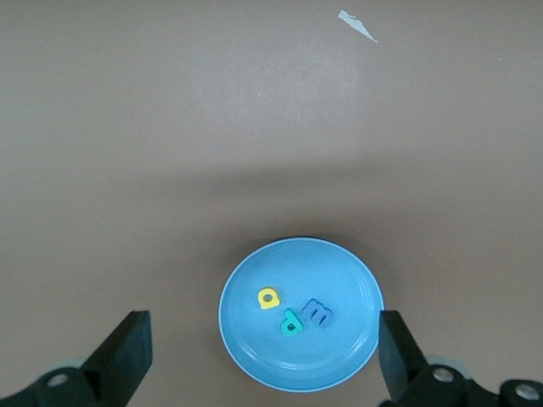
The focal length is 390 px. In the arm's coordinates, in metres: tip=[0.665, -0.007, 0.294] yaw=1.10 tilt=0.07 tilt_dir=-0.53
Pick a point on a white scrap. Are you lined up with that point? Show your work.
White scrap: pixel (343, 16)
Where the gripper would land: (283, 184)
Offset right in the image ≈ 0.074 m
Offset up in the image ≈ 0.192 m
Image right, in the arm's axes = (cos(yaw), sin(yaw)) = (cos(1.10), sin(1.10)) = (0.454, 0.891)
Image up, in the arm's axes = (-sin(yaw), cos(yaw)) = (-0.891, 0.454)
Move = offset right * image right + offset up * image up = 0.074 * (0.454, 0.891) + 0.192 * (-0.891, 0.454) = (-0.137, 0.153) m
Target = tip + move = (0.665, -0.007) + (-0.137, 0.153) = (0.528, 0.146) m
Length of the move = sqrt((-0.137)^2 + 0.153^2) = 0.205 m
Lined up (within 0.02 m)? 0.205 >= 0.02, so no
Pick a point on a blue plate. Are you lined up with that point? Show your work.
Blue plate: pixel (301, 303)
Where the gripper would land: (283, 184)
Offset right in the image ≈ 0.020 m
Offset up in the image ≈ -0.147 m
Image right, in the arm's axes = (cos(yaw), sin(yaw)) = (cos(1.10), sin(1.10)) = (0.454, 0.891)
Image up, in the arm's axes = (-sin(yaw), cos(yaw)) = (-0.891, 0.454)
Move = offset right * image right + offset up * image up = 0.020 * (0.454, 0.891) + (-0.147) * (-0.891, 0.454) = (0.140, -0.049) m
Target = tip + move = (0.665, -0.007) + (0.140, -0.049) = (0.805, -0.056) m
Length of the move = sqrt(0.140^2 + (-0.049)^2) = 0.148 m
Lined up (within 0.02 m)? 0.148 >= 0.02, so no
